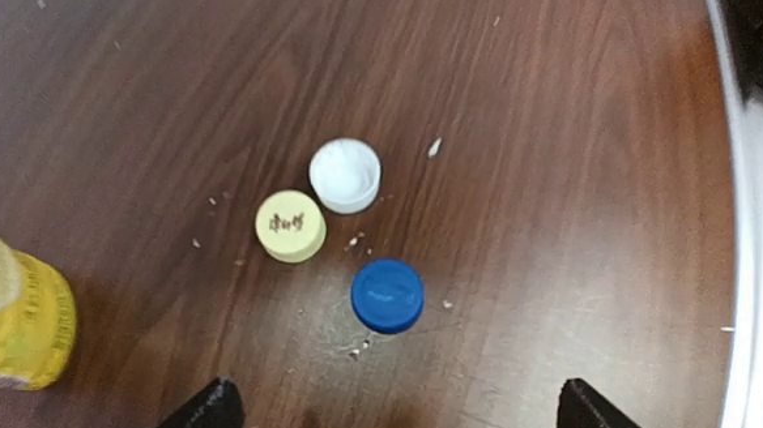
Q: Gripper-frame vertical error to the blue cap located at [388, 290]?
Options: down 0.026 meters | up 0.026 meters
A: down 0.026 meters
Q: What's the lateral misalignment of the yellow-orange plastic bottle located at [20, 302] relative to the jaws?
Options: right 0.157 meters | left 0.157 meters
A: left 0.157 meters
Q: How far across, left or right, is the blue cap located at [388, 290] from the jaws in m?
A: Left 0.005 meters
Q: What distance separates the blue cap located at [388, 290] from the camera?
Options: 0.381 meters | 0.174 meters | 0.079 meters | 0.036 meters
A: 0.174 meters
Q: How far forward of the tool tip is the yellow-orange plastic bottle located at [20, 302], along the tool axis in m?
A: 0.034 meters
